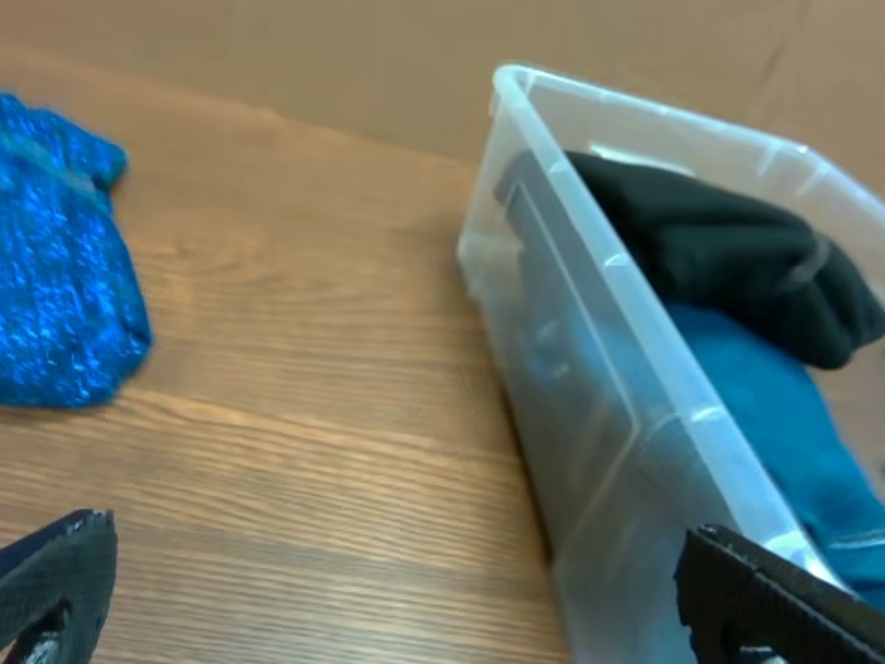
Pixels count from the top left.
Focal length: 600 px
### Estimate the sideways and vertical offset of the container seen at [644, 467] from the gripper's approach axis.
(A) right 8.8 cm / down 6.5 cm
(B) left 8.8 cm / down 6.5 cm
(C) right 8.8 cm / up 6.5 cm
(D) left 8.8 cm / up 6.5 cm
(A) right 8.8 cm / down 6.5 cm

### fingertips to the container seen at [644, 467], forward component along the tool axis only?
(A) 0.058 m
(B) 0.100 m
(B) 0.100 m

